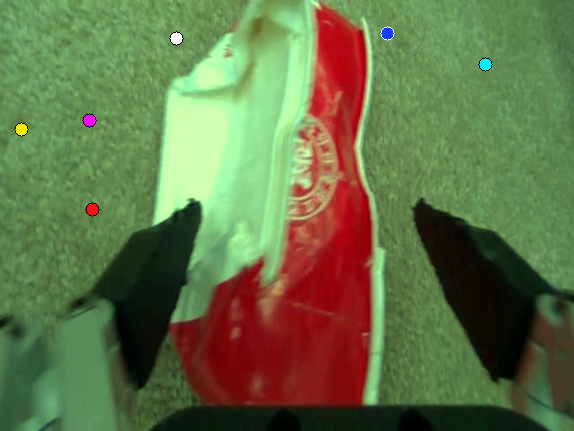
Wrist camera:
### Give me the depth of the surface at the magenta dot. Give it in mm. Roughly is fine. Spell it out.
One hundred thirty-four millimetres

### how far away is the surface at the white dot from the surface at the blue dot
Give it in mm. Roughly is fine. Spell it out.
One hundred forty-five millimetres

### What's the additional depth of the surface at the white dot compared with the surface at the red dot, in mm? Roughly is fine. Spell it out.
Thirty-five millimetres

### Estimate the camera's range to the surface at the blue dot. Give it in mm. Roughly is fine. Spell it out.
Two hundred nine millimetres

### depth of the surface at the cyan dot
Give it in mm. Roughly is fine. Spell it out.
Two hundred thirty-five millimetres

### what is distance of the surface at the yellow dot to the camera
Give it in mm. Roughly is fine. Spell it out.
One hundred twenty-four millimetres

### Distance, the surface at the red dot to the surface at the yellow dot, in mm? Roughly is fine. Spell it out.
Forty-one millimetres

